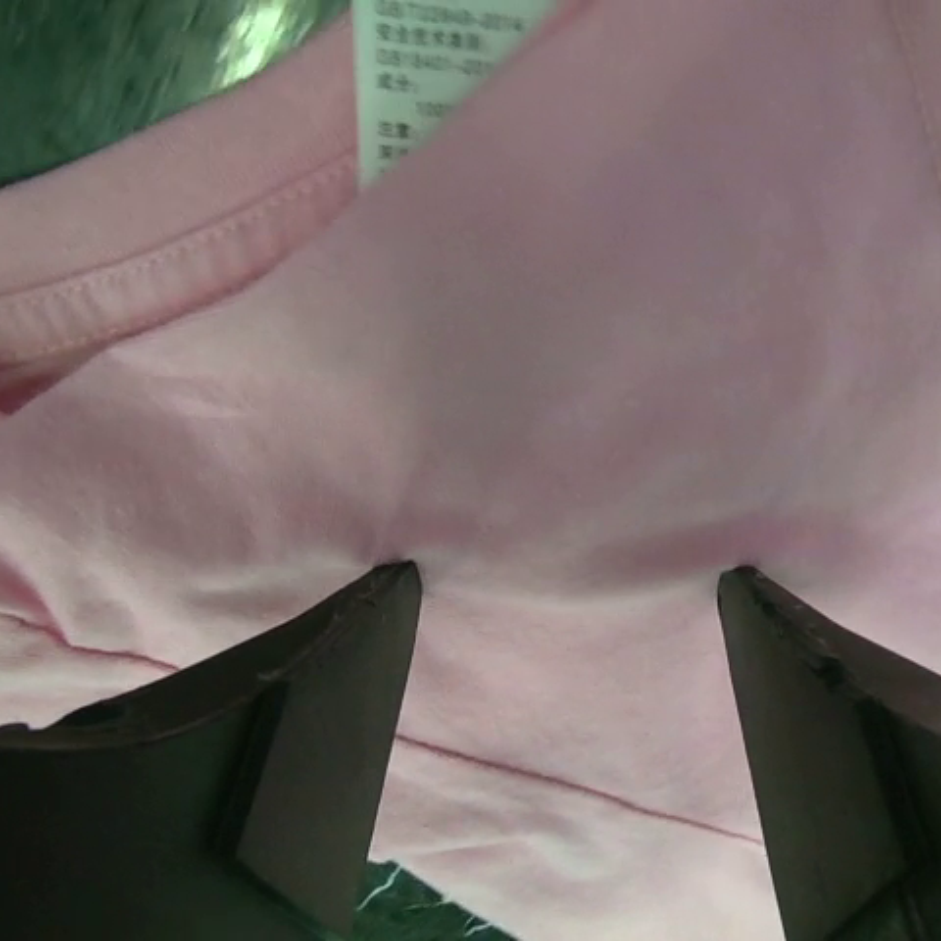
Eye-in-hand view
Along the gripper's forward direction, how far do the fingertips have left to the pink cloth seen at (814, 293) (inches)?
0.7 in
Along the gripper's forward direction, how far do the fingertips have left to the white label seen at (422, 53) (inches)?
1.0 in
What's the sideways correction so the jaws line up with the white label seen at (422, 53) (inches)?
left 0.7 in
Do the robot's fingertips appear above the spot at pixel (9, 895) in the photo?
yes
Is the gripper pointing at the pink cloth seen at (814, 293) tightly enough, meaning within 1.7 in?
no
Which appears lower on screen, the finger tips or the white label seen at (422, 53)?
the finger tips
